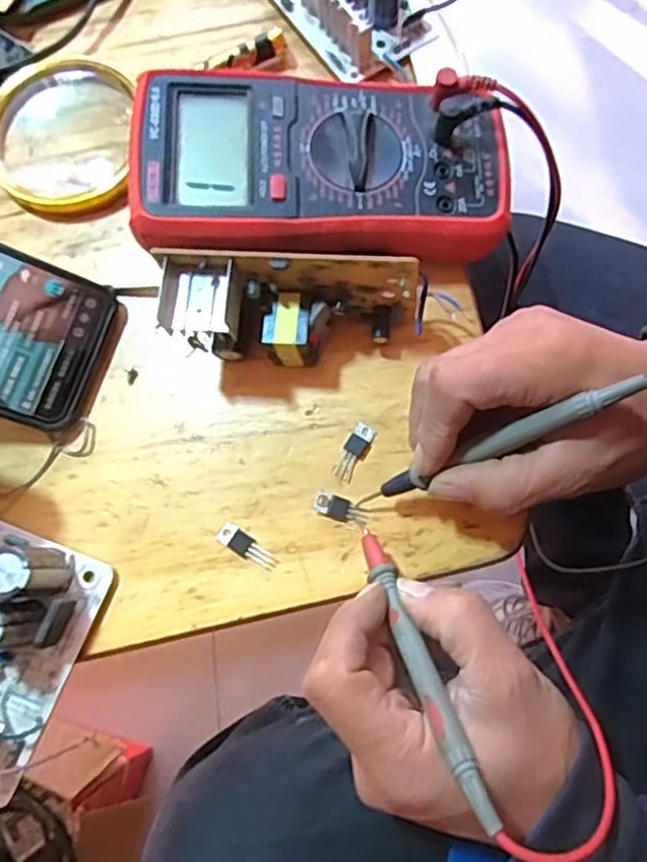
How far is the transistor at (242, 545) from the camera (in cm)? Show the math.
Edges: (220, 528), (274, 567)
Actual span ≈ 3.2 cm
Span in pixels = sqrt((274 - 220)^2 + (567 - 528)^2) = 67 px
Focal length ≈ 690 px
Depth = focal length * actual span / span in pixels = 690 * 3.2 / 67 = 33.0 cm
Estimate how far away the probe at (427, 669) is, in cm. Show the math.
Edges: (364, 532), (493, 838)
Actual span ≈ 13.6 cm
Span in pixels = sqrt((493 - 364)^2 + (838 - 532)^2) = 332 px
Depth = focal length * actual span / span in pixels = 690 * 13.6 / 332 = 28.3 cm
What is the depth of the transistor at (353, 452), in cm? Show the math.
Edges: (368, 425), (338, 479)
Actual span ≈ 3.1 cm
Span in pixels = sqrt((368 - 338)^2 + (479 - 425)^2) = 62 px
Depth = focal length * actual span / span in pixels = 690 * 3.1 / 62 = 34.5 cm
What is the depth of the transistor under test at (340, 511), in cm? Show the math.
Edges: (314, 500), (367, 519)
Actual span ≈ 2.8 cm
Span in pixels = sqrt((367 - 314)^2 + (519 - 500)^2) = 56 px
Depth = focal length * actual span / span in pixels = 690 * 2.8 / 56 = 34.5 cm
